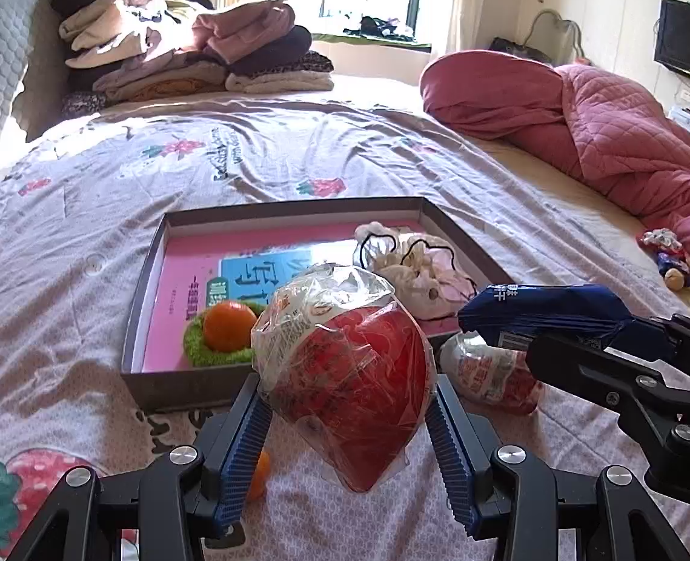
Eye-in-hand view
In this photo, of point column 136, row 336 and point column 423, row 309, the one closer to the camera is point column 136, row 336.
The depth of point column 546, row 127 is 759 millimeters.
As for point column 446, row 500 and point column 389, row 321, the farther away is point column 446, row 500.
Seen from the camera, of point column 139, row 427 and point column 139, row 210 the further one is point column 139, row 210.
